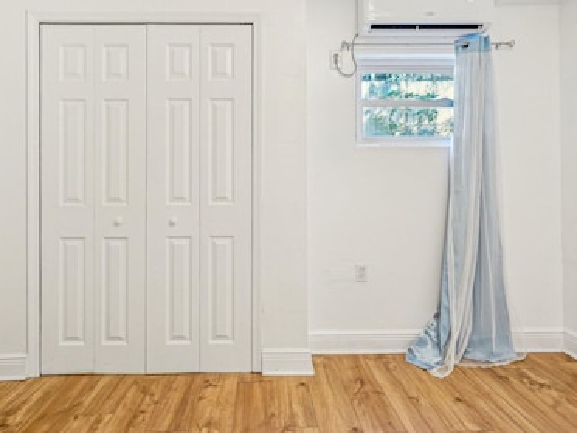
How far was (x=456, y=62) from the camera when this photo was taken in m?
2.94

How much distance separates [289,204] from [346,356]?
3.56ft

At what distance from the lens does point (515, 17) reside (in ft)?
9.95

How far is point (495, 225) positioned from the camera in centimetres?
290

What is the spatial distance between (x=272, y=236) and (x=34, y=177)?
1.41 metres

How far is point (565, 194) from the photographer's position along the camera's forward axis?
3.05 metres

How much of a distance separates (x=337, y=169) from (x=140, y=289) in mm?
1435

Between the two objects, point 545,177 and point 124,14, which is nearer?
point 124,14

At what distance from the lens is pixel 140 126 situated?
2622 millimetres

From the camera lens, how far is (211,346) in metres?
2.72

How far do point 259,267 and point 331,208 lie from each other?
657 mm

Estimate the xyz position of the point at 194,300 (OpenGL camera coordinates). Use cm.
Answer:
(-55, -48, -271)

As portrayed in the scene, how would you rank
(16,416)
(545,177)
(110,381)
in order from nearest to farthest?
(16,416) < (110,381) < (545,177)

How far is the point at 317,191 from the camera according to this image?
3022mm

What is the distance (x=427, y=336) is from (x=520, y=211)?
1036 mm

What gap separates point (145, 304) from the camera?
2.69m

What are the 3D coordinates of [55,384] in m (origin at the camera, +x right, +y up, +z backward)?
(-1.29, -0.92, -2.56)

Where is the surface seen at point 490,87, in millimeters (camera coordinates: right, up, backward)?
(1269, 814, -2874)

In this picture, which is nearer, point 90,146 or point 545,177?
point 90,146

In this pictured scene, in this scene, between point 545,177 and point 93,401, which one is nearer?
point 93,401

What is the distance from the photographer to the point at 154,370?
269cm

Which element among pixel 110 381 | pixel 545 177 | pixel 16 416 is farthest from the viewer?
pixel 545 177

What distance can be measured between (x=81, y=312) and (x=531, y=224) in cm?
290
